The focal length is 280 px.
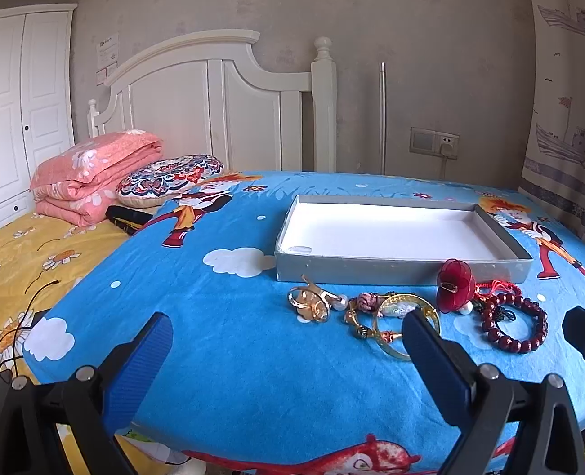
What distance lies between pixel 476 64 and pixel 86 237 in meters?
1.453

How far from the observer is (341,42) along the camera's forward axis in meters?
0.781

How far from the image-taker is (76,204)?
0.826 meters

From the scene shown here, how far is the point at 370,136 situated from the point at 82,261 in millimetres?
987

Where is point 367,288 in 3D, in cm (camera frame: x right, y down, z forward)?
(7.2, 4.9, 25.6)

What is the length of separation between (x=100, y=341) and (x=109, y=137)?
1.151 m

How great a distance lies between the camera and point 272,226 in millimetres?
383

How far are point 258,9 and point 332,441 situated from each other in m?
1.232

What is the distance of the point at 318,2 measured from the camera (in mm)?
732

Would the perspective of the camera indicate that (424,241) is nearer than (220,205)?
Yes

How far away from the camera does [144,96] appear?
1107 millimetres

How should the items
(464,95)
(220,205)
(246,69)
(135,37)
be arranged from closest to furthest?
(220,205), (464,95), (246,69), (135,37)

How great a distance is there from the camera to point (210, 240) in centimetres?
35.5

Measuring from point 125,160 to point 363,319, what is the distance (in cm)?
115.5

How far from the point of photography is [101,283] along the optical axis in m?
0.265

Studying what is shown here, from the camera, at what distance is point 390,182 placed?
56.2 centimetres

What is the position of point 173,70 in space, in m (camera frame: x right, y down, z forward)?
(-0.528, -0.746, 0.991)

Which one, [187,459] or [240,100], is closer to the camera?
[187,459]

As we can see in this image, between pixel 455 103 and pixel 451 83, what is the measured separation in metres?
0.070

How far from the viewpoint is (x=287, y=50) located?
0.858 m

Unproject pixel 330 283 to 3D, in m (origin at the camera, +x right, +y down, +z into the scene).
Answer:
(0.037, 0.045, 0.265)

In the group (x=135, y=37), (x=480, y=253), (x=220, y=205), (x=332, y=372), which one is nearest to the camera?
(x=332, y=372)

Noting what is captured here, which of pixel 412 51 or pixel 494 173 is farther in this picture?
pixel 494 173
